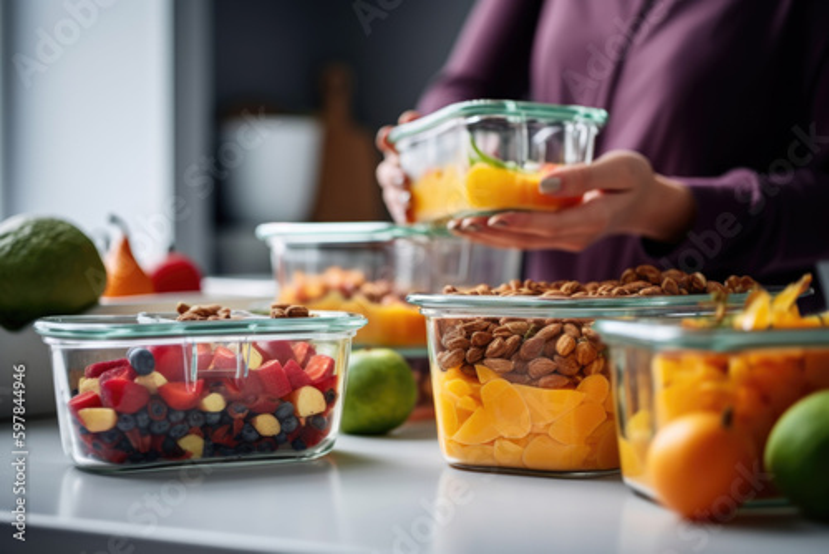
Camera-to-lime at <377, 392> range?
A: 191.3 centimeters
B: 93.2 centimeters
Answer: B
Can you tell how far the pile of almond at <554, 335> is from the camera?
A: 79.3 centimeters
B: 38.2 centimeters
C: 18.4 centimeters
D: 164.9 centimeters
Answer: A
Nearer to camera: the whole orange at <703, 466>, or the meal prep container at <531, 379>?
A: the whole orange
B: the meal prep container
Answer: A
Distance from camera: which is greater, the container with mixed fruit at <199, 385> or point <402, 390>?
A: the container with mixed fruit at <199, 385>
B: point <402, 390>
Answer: B
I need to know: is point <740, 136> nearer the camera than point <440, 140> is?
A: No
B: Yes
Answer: A
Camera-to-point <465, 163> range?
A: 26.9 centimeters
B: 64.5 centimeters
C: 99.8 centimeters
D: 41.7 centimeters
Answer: C
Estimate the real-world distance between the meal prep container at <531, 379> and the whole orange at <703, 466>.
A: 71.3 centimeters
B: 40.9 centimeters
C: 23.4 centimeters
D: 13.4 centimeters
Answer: D
